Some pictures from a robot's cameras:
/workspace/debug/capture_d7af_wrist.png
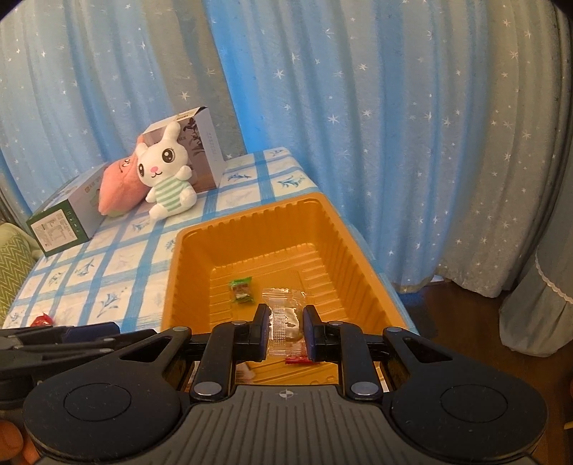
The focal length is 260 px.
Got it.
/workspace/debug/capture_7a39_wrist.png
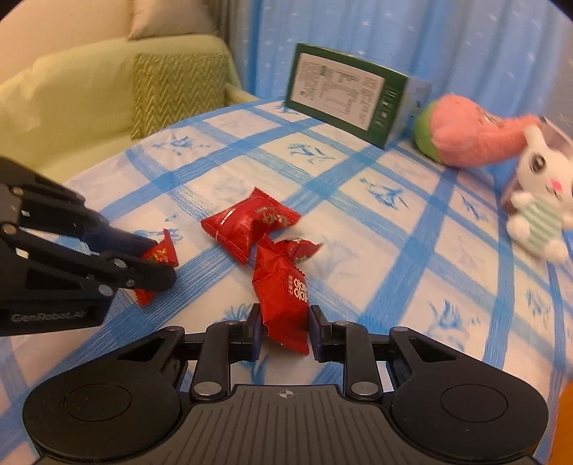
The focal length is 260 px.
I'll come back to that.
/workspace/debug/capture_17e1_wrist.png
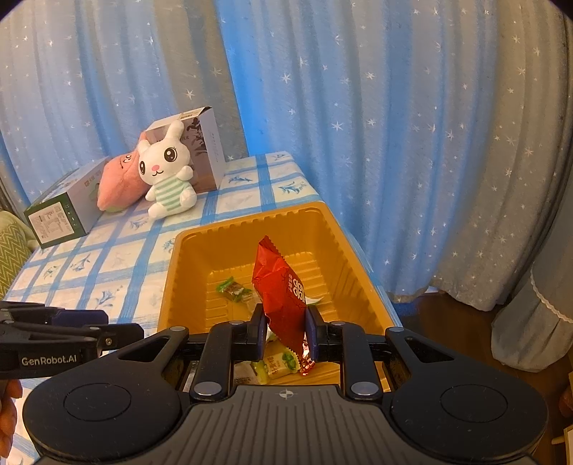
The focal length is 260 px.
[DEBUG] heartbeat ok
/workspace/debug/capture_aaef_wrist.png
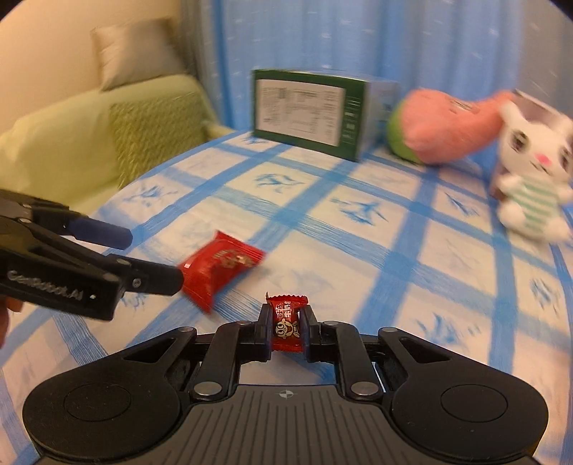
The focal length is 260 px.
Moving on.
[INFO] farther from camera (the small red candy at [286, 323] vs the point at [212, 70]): The point at [212, 70].
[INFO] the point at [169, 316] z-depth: 7.1 in.
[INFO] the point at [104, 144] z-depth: 33.7 in.
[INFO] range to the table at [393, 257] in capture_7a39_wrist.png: 8.8 in.
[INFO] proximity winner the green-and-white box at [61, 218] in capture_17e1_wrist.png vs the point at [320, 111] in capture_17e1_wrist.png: The green-and-white box at [61, 218] in capture_17e1_wrist.png.
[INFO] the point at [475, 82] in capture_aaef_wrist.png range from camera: 16.8 in.
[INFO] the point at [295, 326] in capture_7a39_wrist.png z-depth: 5.2 in.
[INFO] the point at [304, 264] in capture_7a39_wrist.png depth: 8.0 in.
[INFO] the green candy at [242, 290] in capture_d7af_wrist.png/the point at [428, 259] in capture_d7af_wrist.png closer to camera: The green candy at [242, 290] in capture_d7af_wrist.png.
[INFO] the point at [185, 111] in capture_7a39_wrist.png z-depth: 35.5 in.
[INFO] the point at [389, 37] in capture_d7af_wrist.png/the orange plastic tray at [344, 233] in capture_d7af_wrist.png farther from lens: The point at [389, 37] in capture_d7af_wrist.png.
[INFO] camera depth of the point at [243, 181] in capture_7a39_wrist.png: 10.3 in.
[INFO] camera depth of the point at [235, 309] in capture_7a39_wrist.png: 6.7 in.
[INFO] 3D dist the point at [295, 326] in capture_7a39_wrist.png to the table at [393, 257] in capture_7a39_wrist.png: 5.2 in.
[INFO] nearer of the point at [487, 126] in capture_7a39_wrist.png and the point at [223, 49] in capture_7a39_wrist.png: The point at [487, 126] in capture_7a39_wrist.png.
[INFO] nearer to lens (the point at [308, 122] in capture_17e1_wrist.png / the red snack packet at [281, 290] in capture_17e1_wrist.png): The red snack packet at [281, 290] in capture_17e1_wrist.png.
